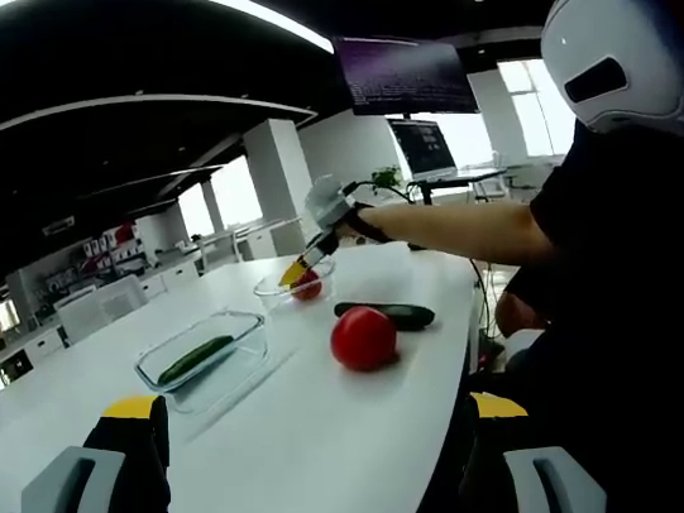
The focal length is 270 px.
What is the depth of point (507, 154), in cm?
312.9
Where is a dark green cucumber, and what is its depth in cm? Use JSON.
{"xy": [410, 317], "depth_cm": 32.9}
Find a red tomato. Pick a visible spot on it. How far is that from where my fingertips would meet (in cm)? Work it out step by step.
Where the fingertips would meet: pixel (308, 371), depth ≈ 12.4 cm
Red tomato: pixel (364, 334), depth ≈ 27.4 cm
Forward = object depth - fingertip depth = 27.4 - 12.4 = 15.0 cm
Right of the fingertips ≈ 5.6 cm
Down from the fingertips ≈ 1.9 cm
Distance = √(forward² + right² + down²) = √(15.0² + 5.6² + 1.9²) = 16.1 cm
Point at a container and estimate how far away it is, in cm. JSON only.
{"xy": [221, 374], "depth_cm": 35.5}
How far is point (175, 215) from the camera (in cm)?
584.8
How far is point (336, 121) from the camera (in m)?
4.530
